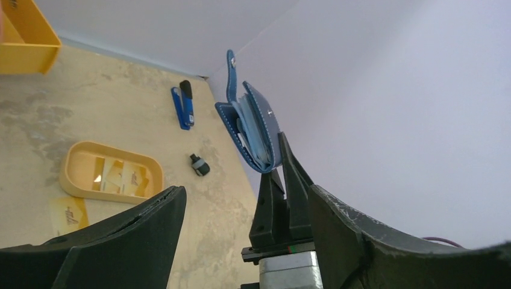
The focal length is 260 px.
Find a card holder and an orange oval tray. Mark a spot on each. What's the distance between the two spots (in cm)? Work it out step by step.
Card holder: at (253, 129), depth ≈ 21.2 cm
Orange oval tray: at (72, 159), depth ≈ 48.5 cm
Offset in the image plane ≈ 35.1 cm
Depth offset = 48.5 - 21.2 = 27.3 cm
Total distance = √(offset in the image plane² + depth offset²) = √(35.1² + 27.3²) = 44.5 cm
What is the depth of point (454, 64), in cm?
65.7
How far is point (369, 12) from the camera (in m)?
0.74
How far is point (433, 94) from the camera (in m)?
0.68
